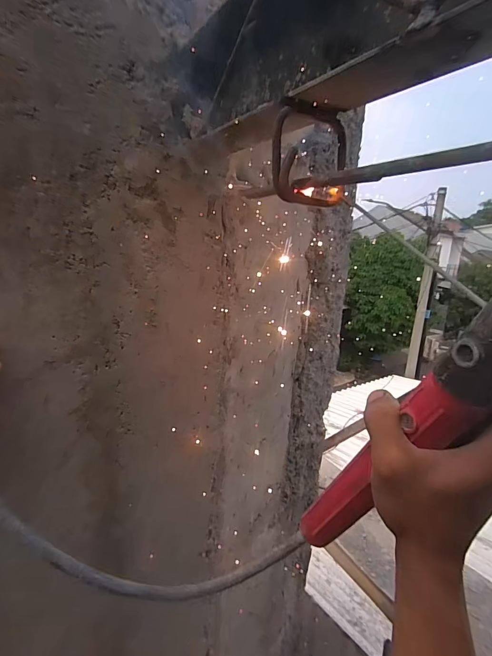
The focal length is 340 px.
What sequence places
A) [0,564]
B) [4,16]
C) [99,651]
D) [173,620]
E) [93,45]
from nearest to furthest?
[4,16] < [93,45] < [0,564] < [99,651] < [173,620]

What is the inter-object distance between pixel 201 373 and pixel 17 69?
42.1cm

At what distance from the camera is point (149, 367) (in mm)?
500

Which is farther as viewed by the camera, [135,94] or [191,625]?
[191,625]

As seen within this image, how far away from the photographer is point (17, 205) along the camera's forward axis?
37.0cm

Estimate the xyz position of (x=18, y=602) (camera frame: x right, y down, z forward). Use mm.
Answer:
(-329, 396, 498)

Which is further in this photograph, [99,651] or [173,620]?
[173,620]

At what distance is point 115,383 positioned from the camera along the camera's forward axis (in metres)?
0.476

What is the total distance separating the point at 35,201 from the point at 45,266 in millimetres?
71

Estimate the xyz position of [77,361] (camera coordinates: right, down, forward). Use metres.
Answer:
(-0.216, 0.043, 0.441)

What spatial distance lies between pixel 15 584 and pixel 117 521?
17.0 cm

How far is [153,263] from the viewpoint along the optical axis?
470mm

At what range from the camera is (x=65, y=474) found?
449 mm

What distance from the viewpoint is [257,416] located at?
2.328 ft

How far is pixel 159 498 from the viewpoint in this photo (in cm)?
54.9

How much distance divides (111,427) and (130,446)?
0.043 m

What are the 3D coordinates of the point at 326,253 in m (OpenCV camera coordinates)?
(0.196, -0.182, 0.844)

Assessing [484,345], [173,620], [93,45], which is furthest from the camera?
[173,620]

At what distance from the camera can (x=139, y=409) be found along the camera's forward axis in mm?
504

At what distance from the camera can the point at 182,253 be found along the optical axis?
48.9 centimetres

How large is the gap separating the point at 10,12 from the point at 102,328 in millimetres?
332

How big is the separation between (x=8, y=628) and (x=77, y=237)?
1.820ft

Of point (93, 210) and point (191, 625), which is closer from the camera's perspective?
point (93, 210)
